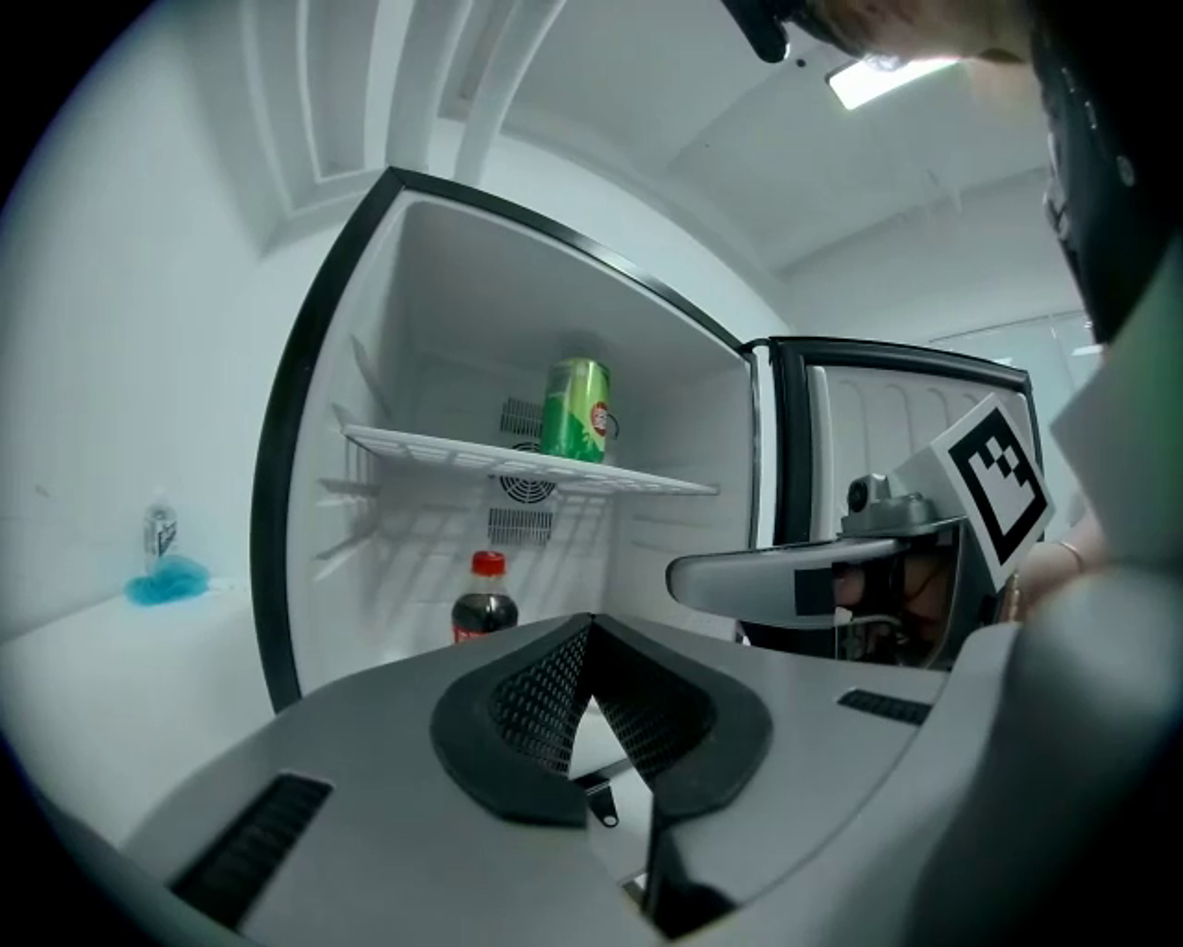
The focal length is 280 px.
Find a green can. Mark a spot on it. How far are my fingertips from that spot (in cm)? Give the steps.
Where the fingertips would meet: at (608, 605), depth ≈ 11.0 cm
Green can: at (577, 409), depth ≈ 24.8 cm
Forward = object depth - fingertip depth = 24.8 - 11.0 = 13.8 cm
Right of the fingertips ≈ -1.9 cm
Down from the fingertips ≈ -11.5 cm
Distance = √(forward² + right² + down²) = √(13.8² + (-1.9)² + (-11.5)²) = 18.1 cm
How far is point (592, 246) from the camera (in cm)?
17.8
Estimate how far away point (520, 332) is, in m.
0.264
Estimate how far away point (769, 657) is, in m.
0.069
